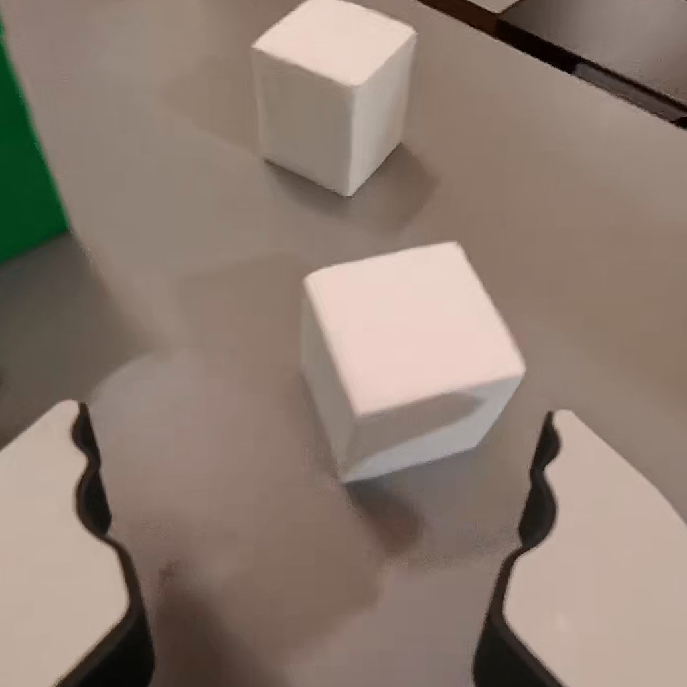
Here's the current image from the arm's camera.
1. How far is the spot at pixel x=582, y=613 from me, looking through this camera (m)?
0.070 meters.
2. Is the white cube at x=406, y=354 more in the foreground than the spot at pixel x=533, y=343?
Yes.
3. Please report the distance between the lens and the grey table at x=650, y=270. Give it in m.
0.239 meters.
